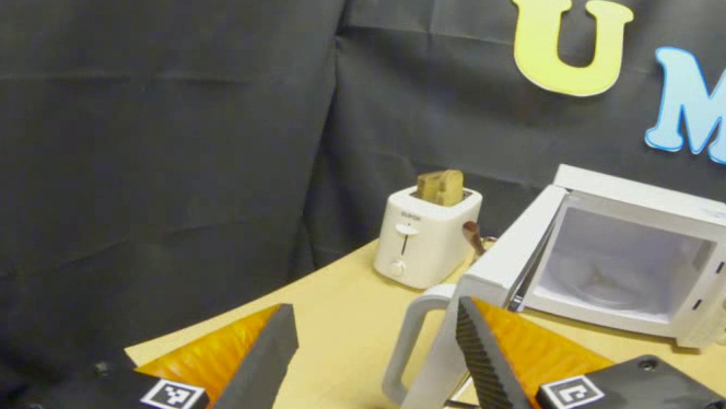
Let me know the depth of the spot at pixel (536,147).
84.9 cm
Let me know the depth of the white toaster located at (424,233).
59.5 cm
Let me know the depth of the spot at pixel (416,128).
96.5 cm
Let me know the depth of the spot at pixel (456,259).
68.9 cm
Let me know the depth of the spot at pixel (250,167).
86.3 cm
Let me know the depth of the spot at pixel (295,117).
92.6 cm
